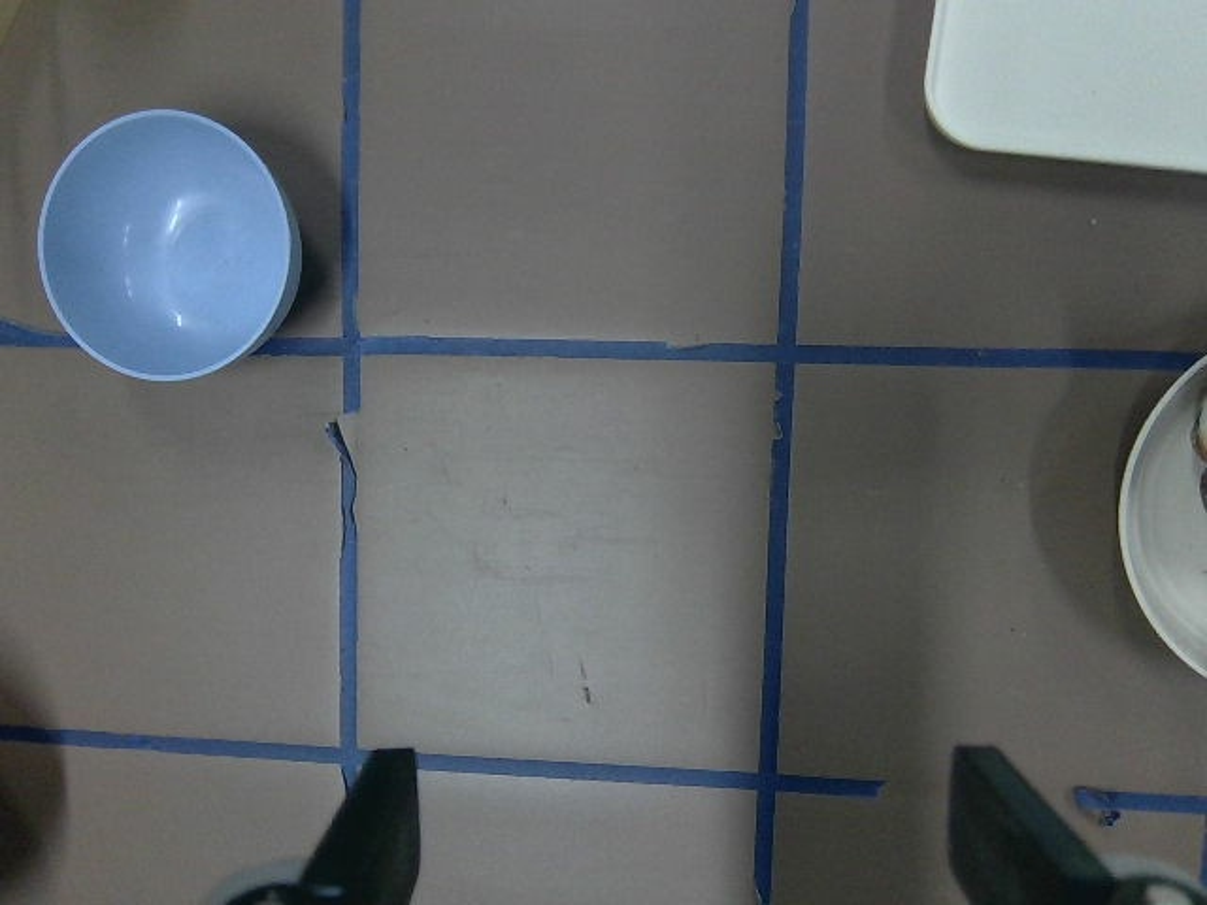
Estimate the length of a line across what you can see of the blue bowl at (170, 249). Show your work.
Physical span ≈ 12.9 cm
Edges: (105, 125), (224, 364)
Span in the image = sqrt((224 - 105)^2 + (364 - 125)^2) = 267 px
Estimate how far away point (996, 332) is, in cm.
46.0
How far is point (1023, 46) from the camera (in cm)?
44.6
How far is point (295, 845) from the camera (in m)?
0.513
